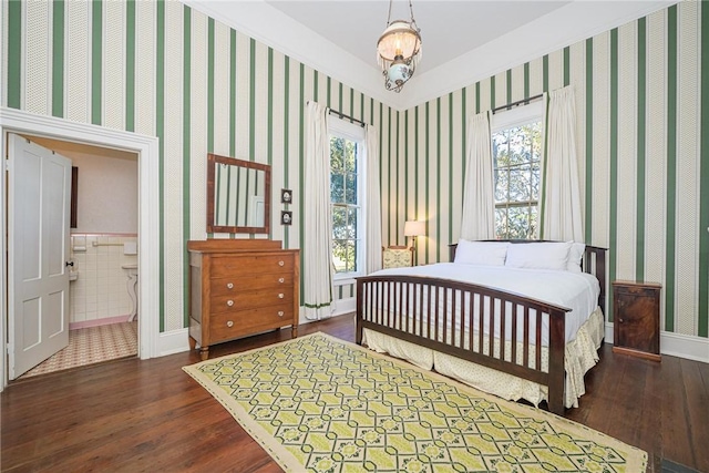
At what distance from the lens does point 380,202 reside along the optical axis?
5203 mm

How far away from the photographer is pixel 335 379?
2.39 metres

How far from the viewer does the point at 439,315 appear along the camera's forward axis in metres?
2.57

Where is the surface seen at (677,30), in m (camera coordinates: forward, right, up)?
(3.06, 3.19, 2.03)

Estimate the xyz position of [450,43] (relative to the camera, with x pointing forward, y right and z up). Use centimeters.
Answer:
(436, 135, 271)

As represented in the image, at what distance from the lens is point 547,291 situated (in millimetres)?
2162

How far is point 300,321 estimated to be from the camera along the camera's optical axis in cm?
399

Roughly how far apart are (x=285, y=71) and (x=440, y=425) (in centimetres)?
406

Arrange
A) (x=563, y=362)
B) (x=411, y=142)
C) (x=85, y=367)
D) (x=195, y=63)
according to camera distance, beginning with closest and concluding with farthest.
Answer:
(x=563, y=362)
(x=85, y=367)
(x=195, y=63)
(x=411, y=142)

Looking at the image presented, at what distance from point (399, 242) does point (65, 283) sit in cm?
439

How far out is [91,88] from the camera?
8.56ft

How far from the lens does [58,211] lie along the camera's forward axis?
2.95 metres

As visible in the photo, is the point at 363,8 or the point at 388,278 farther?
the point at 363,8

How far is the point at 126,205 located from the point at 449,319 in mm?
4538

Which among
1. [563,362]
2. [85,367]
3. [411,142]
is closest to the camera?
[563,362]

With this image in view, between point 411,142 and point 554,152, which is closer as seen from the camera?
point 554,152

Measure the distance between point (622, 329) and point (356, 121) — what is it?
13.5 feet

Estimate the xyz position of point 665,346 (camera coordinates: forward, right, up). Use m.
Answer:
(3.06, 3.07, -1.08)

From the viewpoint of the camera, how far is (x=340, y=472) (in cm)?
144

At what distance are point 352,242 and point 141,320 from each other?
2.93 meters

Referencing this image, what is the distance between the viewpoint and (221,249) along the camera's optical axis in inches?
128

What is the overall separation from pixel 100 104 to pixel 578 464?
411cm

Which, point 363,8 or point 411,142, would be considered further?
point 411,142
